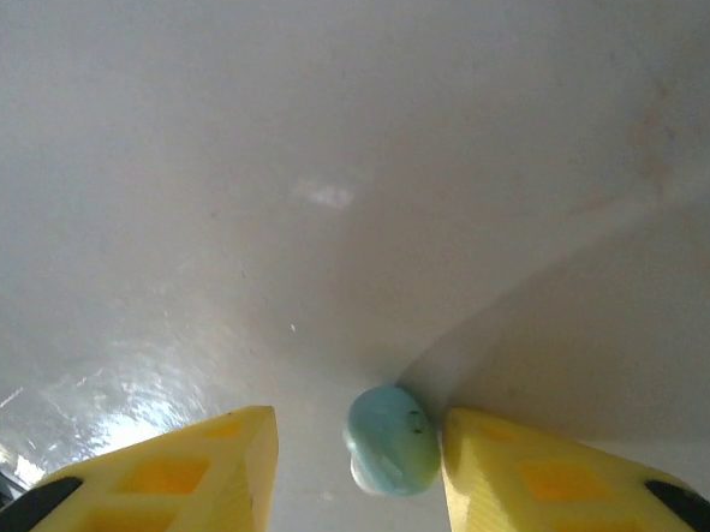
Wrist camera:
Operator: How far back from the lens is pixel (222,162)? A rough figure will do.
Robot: 8 cm
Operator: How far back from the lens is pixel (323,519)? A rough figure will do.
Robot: 13 cm
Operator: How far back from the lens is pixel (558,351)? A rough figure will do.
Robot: 7 cm
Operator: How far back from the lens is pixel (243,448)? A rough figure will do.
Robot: 7 cm
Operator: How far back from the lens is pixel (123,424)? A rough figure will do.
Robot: 16 cm
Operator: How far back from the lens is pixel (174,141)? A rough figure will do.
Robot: 9 cm
